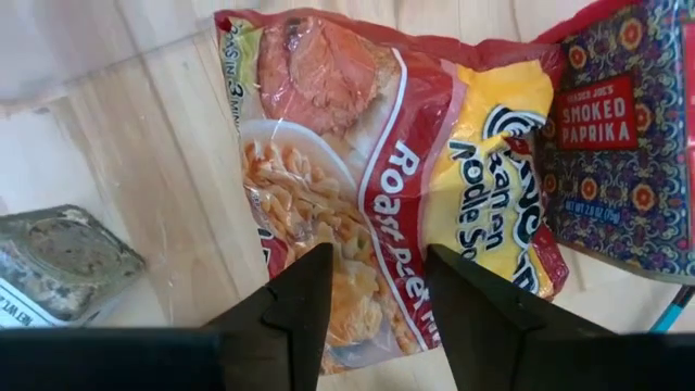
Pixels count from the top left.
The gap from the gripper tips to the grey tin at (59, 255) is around 11.6 cm.
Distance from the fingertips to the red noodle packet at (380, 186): 2.4 cm.
